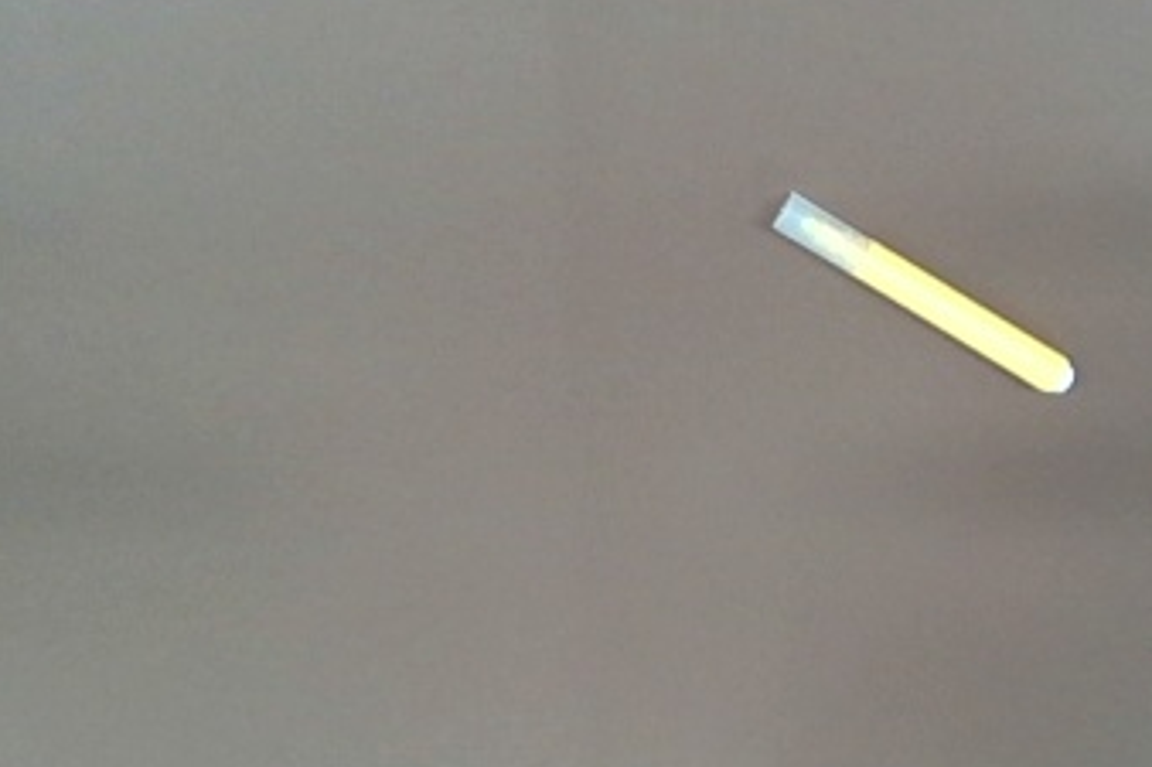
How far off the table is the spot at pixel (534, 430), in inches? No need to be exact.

0

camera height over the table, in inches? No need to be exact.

20

